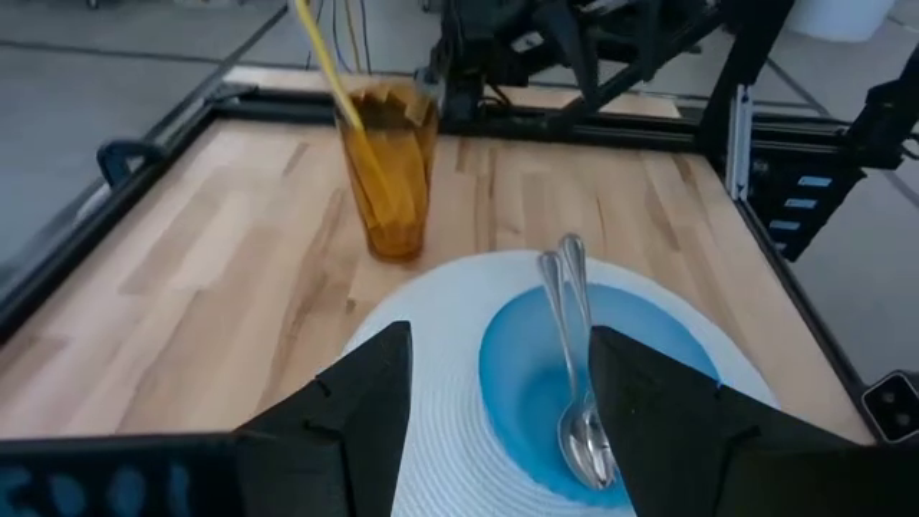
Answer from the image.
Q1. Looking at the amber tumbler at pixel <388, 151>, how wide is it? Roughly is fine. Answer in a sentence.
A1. The amber tumbler at pixel <388, 151> is roughly 0.07 m across.

